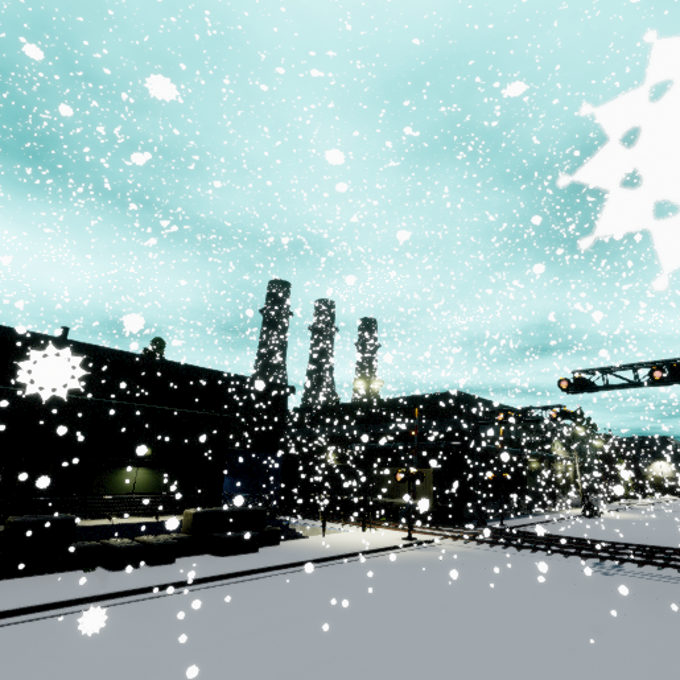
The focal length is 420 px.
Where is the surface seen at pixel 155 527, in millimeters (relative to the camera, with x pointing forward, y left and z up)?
(19583, 7963, -8156)

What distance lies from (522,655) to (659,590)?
32.9ft

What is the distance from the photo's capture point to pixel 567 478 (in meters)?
55.0

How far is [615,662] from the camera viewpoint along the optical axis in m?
9.59

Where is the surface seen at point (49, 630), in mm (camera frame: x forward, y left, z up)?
(11482, 7159, -7207)

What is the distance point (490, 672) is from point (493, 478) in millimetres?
27322

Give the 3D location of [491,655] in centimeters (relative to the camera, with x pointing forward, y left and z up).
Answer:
(997, -359, -733)

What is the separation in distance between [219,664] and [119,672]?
1.92 meters

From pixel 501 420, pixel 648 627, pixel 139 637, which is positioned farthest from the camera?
pixel 501 420

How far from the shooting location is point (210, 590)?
49.7ft

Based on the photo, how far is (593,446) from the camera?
66.3 m

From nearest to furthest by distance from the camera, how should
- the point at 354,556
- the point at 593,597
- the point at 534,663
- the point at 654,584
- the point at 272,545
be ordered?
1. the point at 534,663
2. the point at 593,597
3. the point at 654,584
4. the point at 354,556
5. the point at 272,545

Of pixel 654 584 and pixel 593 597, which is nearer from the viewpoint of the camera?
pixel 593 597

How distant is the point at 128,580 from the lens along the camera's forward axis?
50.2 ft

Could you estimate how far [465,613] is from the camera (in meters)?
13.0

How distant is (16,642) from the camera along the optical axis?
35.2 feet

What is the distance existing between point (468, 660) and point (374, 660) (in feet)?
6.95

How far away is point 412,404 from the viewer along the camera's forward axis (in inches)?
1623

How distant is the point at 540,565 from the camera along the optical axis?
7.35 metres

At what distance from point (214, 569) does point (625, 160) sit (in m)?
19.6

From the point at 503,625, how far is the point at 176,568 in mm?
12021

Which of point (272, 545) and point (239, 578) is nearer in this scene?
point (239, 578)
